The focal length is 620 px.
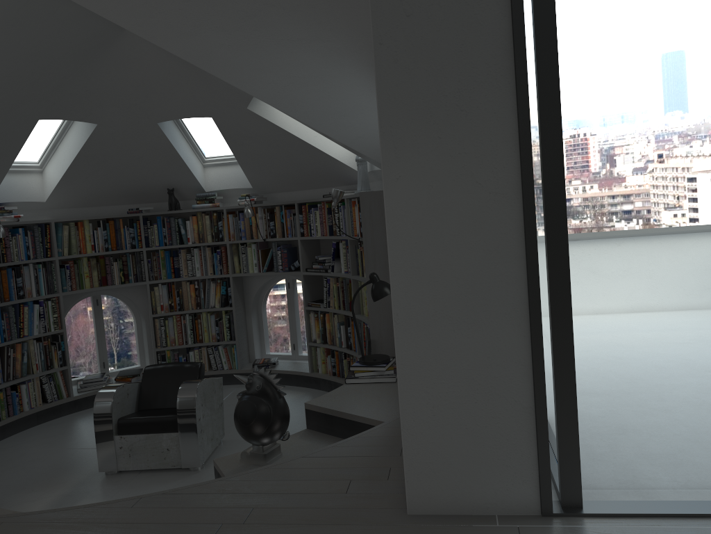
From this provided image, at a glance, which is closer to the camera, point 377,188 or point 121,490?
point 121,490

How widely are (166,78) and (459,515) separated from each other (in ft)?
15.1

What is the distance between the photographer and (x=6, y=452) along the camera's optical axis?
216 inches

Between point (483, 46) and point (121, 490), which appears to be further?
point (121, 490)

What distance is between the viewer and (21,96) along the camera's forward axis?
196 inches

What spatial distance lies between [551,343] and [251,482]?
5.05 ft

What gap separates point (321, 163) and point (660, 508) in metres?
4.52

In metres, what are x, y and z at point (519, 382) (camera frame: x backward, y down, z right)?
(-2.37, 0.51, 0.63)

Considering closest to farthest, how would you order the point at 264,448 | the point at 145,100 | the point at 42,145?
the point at 264,448, the point at 145,100, the point at 42,145

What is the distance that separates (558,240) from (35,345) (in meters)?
5.73

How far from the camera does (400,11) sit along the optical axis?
2.33 metres

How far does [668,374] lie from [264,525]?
2876 mm

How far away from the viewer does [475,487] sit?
2430mm

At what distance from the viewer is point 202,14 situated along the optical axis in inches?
117

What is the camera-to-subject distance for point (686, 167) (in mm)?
16254

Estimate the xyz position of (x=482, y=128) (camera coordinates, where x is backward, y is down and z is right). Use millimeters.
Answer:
(-2317, -449, 480)

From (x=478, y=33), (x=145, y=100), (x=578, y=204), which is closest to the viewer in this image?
(x=478, y=33)

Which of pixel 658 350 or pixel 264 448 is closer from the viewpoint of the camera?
pixel 264 448

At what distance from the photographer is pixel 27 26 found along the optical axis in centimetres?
431

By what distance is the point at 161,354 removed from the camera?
7084 millimetres

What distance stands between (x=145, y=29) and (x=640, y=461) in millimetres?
3132

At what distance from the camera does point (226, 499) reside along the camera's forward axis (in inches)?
108

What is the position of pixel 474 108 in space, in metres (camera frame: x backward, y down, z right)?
(-2.32, -0.52, 0.45)
